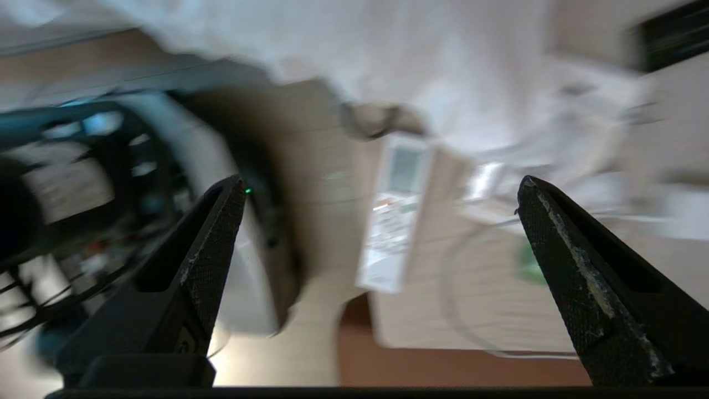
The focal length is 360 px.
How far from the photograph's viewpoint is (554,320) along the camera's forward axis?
45.5 cm
